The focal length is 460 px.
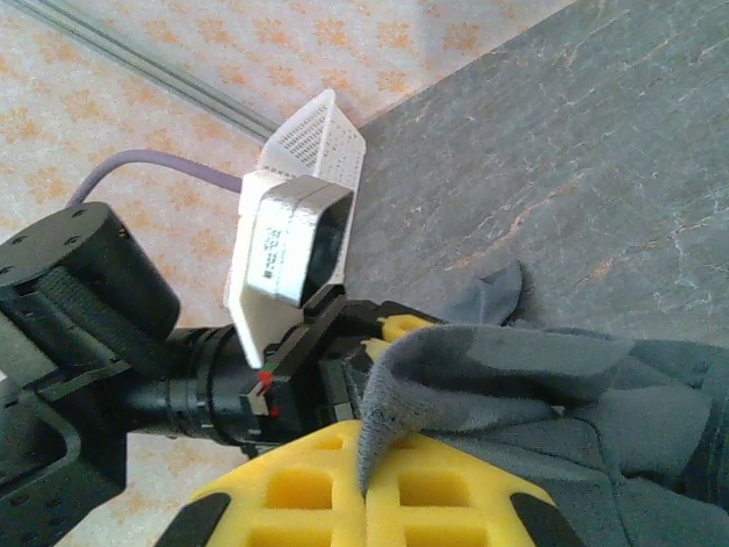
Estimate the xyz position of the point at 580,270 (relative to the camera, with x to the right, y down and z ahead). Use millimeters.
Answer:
(200, -3, 416)

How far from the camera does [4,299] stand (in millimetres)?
169

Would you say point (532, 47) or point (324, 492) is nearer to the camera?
point (324, 492)

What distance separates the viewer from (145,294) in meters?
0.20

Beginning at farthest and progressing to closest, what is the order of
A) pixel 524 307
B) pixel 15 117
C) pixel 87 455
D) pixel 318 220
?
pixel 15 117 > pixel 524 307 > pixel 87 455 > pixel 318 220

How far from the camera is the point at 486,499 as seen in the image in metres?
0.06

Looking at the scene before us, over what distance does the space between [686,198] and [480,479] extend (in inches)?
15.59

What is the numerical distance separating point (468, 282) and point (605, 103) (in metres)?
0.23

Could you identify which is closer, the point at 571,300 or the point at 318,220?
the point at 318,220

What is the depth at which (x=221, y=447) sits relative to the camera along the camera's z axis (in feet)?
2.60

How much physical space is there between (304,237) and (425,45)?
0.58 m

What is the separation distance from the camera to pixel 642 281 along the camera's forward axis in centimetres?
37.0

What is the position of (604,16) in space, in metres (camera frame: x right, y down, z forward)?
(0.260, -0.279, 0.485)

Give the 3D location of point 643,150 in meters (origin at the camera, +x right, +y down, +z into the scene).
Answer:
(0.253, -0.111, 0.405)

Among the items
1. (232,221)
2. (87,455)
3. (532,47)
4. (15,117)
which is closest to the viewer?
(87,455)

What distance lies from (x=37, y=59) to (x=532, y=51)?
71.5 centimetres

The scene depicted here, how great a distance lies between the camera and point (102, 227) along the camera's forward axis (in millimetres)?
182

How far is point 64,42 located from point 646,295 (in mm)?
868

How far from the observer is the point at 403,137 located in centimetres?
70.9

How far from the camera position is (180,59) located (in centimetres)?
77.1

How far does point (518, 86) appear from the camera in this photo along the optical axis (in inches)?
21.75

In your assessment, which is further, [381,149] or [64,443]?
[381,149]

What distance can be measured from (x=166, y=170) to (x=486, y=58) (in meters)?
0.55
